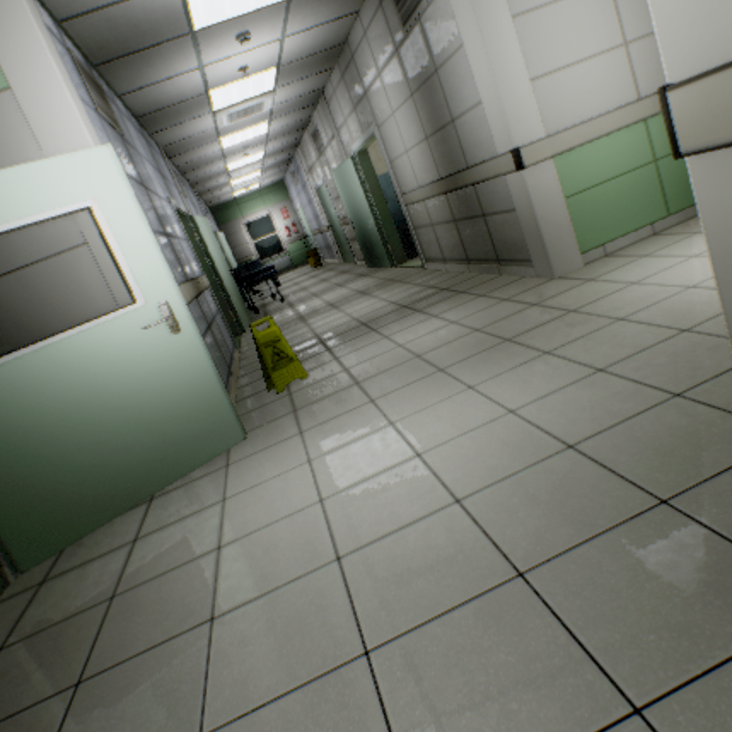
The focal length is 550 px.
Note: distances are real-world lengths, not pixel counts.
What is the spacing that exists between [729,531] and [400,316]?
4323mm

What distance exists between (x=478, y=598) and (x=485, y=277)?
469cm

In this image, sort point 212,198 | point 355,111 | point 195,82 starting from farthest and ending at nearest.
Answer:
1. point 212,198
2. point 355,111
3. point 195,82

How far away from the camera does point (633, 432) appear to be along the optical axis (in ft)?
6.93

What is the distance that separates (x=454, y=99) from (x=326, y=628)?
4.81 m

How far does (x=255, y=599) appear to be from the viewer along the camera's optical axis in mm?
2027

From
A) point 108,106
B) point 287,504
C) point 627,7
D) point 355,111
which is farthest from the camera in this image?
point 355,111

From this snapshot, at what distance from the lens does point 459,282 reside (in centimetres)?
619

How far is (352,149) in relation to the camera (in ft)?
30.0

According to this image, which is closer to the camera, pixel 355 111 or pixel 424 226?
pixel 424 226

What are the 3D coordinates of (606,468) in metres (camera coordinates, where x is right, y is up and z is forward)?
(0.85, -0.36, 1.97)

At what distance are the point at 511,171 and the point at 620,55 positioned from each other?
130 centimetres

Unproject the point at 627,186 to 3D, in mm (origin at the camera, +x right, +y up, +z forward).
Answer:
(2275, 1570, 4731)

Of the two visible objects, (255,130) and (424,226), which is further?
(255,130)

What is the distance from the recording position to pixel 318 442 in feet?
10.6

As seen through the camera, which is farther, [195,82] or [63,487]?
[195,82]

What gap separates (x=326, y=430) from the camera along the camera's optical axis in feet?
11.0

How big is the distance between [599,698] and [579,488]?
0.79m

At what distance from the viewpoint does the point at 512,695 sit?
4.28 ft

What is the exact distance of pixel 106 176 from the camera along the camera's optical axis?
10.4 ft

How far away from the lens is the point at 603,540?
1654 millimetres

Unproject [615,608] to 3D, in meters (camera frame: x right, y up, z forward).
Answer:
(0.63, -0.61, 1.42)

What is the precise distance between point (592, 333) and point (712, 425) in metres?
1.31
